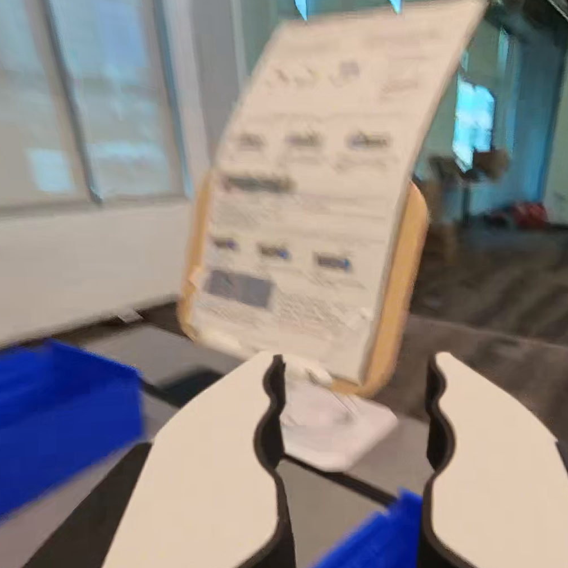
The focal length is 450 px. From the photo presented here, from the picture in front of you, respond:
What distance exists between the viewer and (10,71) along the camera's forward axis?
3.059 m

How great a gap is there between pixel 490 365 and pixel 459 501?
2.538 m

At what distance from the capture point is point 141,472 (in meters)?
0.085

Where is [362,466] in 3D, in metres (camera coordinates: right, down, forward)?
(0.100, 0.232, 0.528)

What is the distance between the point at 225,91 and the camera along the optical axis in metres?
3.641

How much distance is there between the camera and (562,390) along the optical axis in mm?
1978

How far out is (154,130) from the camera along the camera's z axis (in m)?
3.672

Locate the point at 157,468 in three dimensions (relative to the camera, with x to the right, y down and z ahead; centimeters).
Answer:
(-2.4, 3.6, 8.6)

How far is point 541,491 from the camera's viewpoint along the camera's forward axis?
6.8 cm

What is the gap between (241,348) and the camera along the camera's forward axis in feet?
1.863

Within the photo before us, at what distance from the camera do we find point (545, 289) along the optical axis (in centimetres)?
366.6

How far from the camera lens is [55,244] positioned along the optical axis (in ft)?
10.437

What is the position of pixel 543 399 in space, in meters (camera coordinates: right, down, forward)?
(1.245, 0.547, 1.923)
